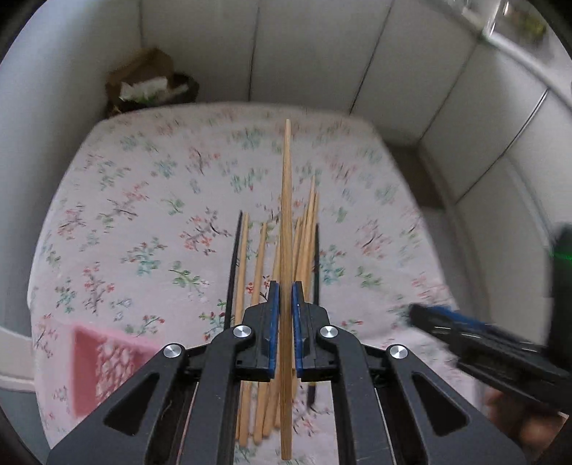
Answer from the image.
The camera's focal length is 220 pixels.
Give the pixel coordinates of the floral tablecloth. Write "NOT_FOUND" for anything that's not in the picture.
(141, 213)

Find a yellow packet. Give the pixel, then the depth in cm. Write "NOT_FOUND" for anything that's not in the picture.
NOT_FOUND

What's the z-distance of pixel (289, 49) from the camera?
56.4 cm.

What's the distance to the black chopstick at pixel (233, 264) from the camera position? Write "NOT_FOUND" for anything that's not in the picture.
23.3 cm.

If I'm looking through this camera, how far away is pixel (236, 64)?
59.4 cm.

